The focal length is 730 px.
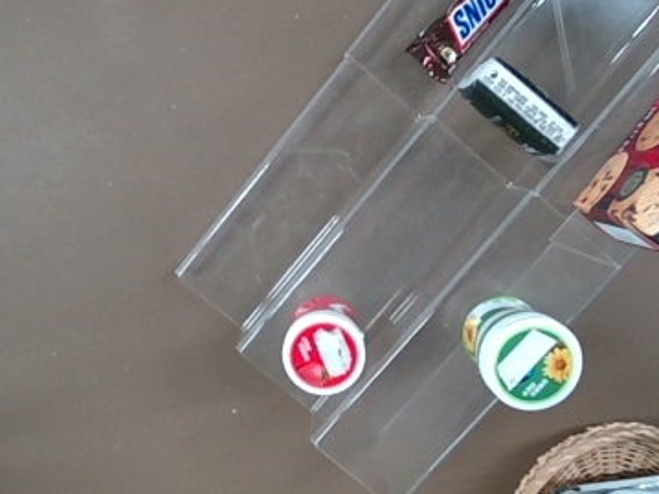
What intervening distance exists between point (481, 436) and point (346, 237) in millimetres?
217

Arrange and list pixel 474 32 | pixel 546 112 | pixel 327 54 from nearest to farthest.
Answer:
pixel 546 112, pixel 474 32, pixel 327 54

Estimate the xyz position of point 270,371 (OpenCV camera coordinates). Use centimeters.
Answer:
(-5.0, 10.6, 61.0)

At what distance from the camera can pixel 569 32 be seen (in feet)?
1.964

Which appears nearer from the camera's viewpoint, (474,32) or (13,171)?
(474,32)

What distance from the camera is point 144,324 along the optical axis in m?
0.634

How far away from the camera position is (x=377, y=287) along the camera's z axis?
24.50 inches

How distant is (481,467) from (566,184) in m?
0.259

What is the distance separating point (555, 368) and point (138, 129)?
0.392 metres

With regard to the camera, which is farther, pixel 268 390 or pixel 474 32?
pixel 268 390

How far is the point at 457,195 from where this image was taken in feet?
2.033

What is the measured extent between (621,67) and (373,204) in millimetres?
221

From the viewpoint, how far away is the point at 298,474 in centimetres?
64.7

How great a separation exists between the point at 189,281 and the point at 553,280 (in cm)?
29.8

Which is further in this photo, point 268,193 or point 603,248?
point 268,193

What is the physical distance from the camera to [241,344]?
0.590 metres

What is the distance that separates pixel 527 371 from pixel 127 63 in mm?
409

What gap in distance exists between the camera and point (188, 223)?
2.047 feet

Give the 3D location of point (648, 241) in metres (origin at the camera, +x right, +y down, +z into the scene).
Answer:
(0.178, -0.003, 0.417)

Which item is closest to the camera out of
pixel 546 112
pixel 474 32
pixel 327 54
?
pixel 546 112

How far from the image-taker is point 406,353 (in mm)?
621

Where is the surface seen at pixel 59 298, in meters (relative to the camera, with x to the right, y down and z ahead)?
(-0.238, 0.045, 0.633)

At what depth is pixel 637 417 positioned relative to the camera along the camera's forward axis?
25.13 inches
